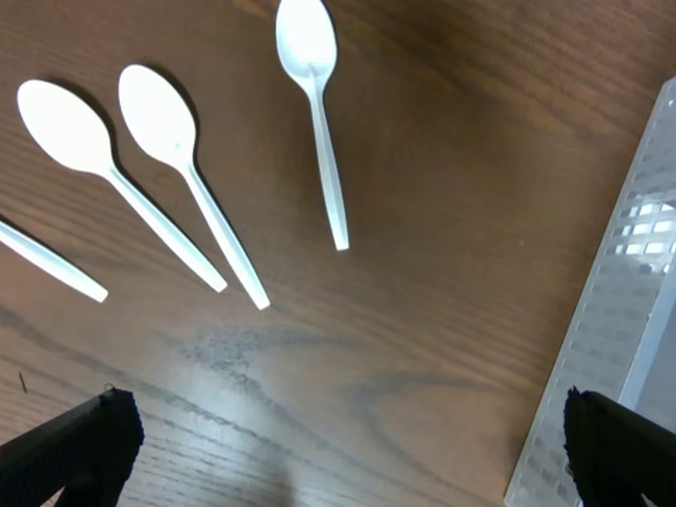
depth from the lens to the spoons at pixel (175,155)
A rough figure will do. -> About 290mm from the camera.
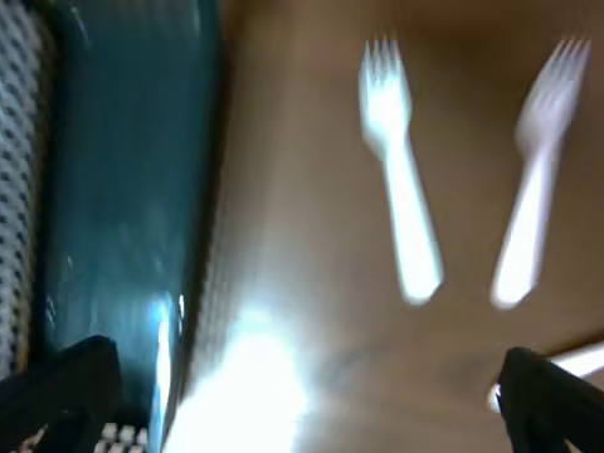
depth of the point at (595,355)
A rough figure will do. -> About 278mm from the camera.
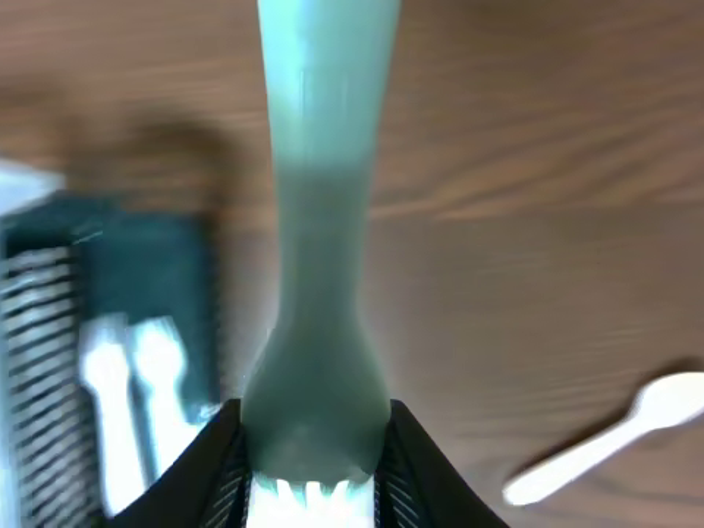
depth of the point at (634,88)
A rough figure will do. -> About 342mm from the camera.
